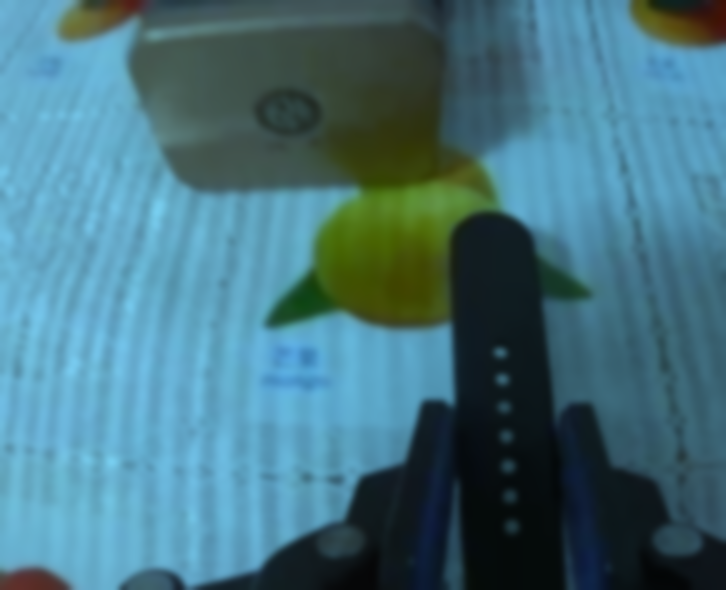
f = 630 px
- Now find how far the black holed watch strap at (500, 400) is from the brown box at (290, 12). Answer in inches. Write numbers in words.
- Four inches
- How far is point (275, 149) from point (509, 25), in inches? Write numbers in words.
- Four inches
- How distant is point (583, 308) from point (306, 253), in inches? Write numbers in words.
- Three inches
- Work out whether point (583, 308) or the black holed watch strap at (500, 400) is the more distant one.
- Point (583, 308)
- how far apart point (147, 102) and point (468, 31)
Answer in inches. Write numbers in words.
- Five inches
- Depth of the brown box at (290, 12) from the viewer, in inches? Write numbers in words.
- Five inches
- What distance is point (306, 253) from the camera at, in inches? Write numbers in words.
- Seven inches
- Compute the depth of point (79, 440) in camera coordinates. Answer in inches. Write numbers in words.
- Six inches
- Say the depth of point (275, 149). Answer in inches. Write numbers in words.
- Seven inches
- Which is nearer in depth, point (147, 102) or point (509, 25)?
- Point (147, 102)
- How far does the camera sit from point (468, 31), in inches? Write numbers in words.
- Nine inches
